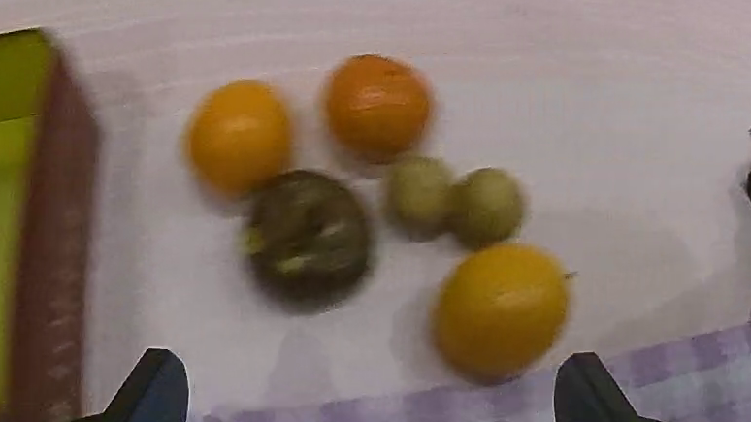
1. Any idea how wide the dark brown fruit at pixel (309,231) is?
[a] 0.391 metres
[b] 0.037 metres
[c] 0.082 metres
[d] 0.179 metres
b
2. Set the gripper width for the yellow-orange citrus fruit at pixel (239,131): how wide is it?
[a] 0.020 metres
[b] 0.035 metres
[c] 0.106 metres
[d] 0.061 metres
b
